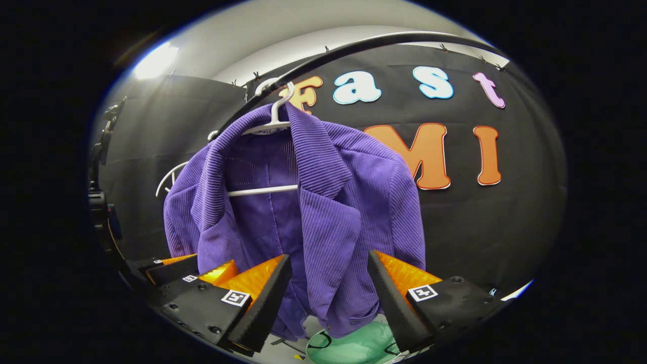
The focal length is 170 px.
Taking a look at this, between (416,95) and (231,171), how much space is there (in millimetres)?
822

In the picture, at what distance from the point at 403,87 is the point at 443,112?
240 millimetres

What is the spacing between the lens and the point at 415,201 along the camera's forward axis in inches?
7.96

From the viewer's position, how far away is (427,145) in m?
0.575

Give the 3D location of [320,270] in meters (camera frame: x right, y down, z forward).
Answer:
(-0.006, 0.135, 0.201)

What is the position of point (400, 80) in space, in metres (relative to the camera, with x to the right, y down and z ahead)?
(0.386, -0.611, 0.586)

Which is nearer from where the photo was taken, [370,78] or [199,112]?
[370,78]

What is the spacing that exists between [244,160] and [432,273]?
98.9 cm

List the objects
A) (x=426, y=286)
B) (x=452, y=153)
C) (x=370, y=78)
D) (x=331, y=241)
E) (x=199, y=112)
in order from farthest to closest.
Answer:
(x=199, y=112), (x=370, y=78), (x=452, y=153), (x=331, y=241), (x=426, y=286)

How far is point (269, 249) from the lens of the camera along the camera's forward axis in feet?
0.862

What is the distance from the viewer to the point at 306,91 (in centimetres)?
77.1

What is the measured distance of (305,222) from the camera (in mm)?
205

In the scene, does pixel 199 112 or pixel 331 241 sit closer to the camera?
pixel 331 241

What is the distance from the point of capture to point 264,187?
24.0cm

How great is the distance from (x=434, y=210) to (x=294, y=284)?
643mm

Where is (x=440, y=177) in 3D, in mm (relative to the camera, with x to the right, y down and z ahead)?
(495, -41, 568)

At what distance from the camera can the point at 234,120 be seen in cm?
30.6

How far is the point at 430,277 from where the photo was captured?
3.09 inches

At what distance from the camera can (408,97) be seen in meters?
0.583

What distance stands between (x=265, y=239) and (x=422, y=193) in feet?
2.073

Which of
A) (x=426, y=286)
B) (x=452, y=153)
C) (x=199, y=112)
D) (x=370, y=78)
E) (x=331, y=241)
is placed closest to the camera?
(x=426, y=286)

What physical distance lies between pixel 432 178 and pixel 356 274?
22.63 inches

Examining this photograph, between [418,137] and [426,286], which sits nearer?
[426,286]
